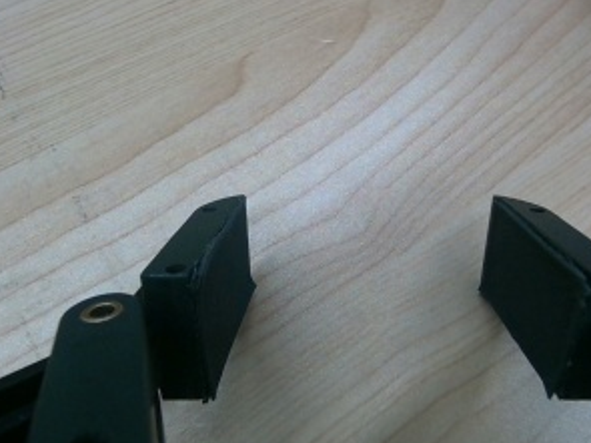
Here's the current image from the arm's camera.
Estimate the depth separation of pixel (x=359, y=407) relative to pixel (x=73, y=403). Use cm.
4.0

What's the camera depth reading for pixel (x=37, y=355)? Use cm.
10.5

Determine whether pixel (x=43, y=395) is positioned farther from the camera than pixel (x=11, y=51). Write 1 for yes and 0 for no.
0

